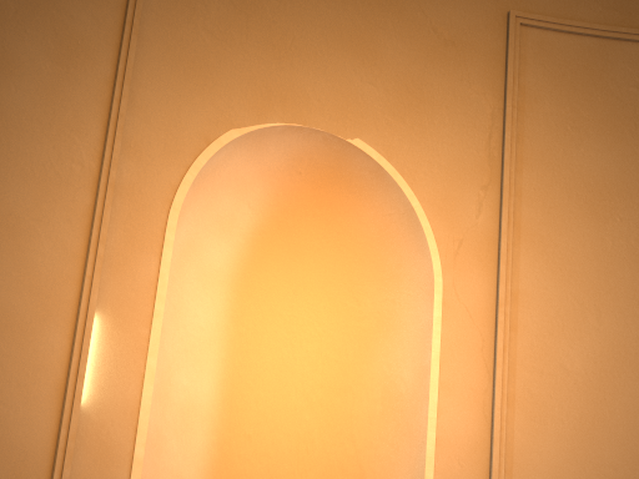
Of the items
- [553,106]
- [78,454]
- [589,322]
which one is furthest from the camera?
[553,106]

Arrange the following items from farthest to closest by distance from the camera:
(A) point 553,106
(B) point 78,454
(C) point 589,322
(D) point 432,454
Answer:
(A) point 553,106 > (C) point 589,322 > (D) point 432,454 > (B) point 78,454

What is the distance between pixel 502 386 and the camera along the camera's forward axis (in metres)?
3.59

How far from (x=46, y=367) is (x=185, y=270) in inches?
31.6

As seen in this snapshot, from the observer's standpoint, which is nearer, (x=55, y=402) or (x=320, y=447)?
(x=55, y=402)

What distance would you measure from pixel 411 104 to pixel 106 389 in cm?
151

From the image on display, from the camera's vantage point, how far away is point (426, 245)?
3.74 metres

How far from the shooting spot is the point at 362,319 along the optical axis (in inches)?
154

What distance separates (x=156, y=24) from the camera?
356 centimetres

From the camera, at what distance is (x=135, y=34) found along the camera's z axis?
3475mm

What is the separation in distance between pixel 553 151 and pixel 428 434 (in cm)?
115

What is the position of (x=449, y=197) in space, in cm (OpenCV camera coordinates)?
(45, -14, 382)

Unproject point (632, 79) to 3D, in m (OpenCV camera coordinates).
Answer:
(1.14, -0.58, 4.11)

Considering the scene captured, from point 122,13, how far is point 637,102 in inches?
73.4

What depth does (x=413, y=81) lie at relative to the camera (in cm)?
394

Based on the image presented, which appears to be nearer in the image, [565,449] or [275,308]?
[565,449]

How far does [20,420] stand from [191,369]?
0.84m

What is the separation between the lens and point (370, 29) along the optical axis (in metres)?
3.95

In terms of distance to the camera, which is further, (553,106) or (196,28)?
(553,106)

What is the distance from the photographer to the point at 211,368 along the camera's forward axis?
3761mm

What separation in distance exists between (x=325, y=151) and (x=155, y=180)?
70 centimetres

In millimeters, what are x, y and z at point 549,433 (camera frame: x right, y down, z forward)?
(753, 633, 3576)

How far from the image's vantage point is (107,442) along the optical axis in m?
3.07
